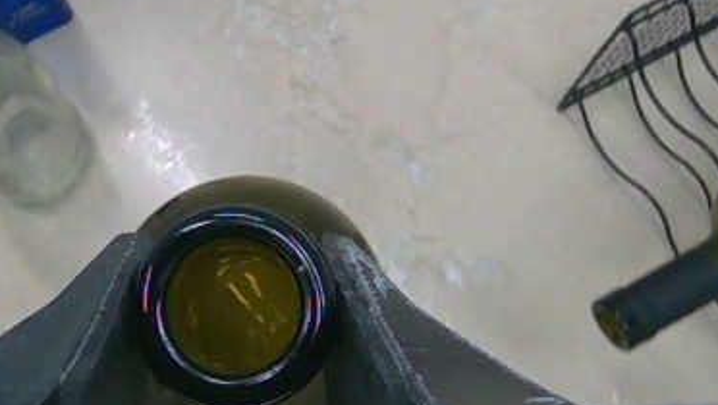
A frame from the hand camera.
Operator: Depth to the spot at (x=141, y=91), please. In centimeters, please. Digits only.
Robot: 60.6
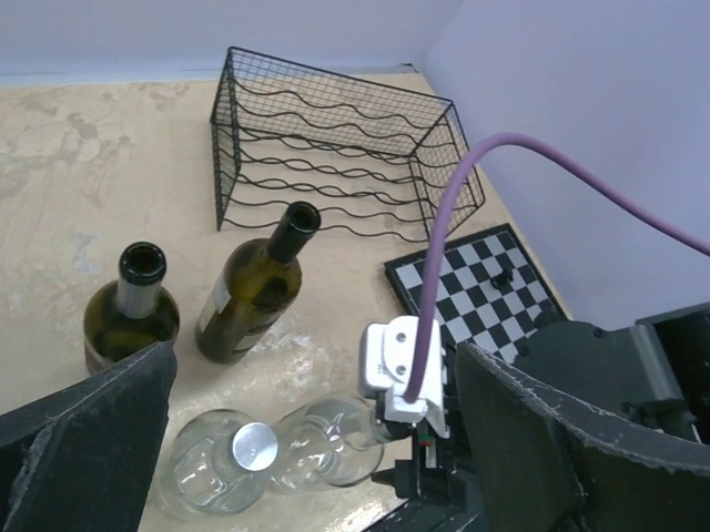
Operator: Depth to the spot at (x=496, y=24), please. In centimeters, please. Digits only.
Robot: 92.6
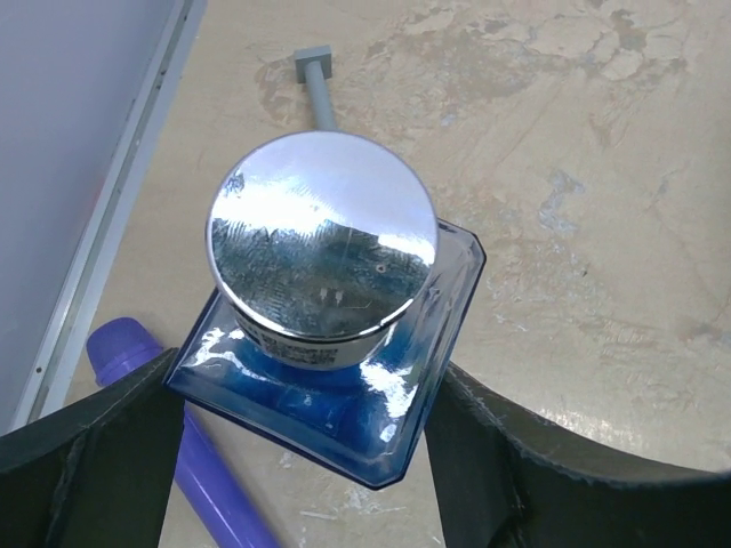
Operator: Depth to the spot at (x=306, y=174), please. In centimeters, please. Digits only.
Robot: 9.5
